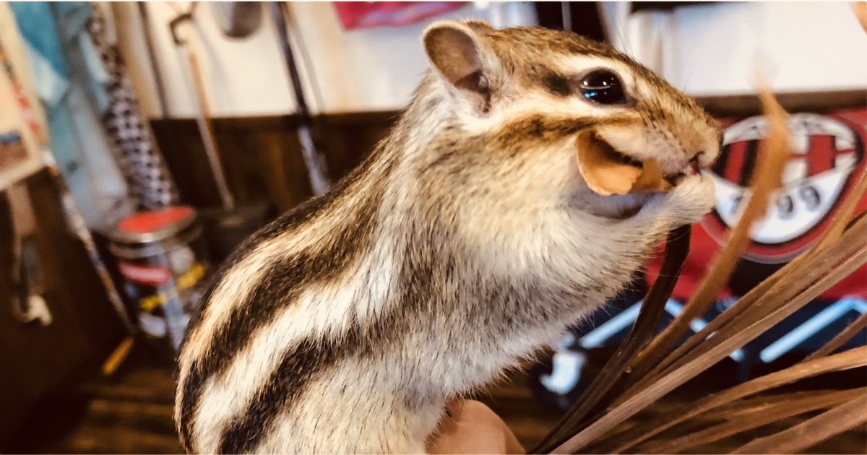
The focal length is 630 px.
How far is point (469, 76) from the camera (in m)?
0.100
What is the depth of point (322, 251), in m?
0.113
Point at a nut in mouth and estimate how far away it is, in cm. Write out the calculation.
Location: (623, 168)
Endpoints: (577, 159), (698, 172)
Apparent size = √((698 - 577)² + (172 - 159)²) = 122 px
Actual size ≈ 1.7 cm
Depth = focal length × actual size / apparent size = 630 × 1.7 / 122 = 8.8 cm
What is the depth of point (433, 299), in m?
0.107
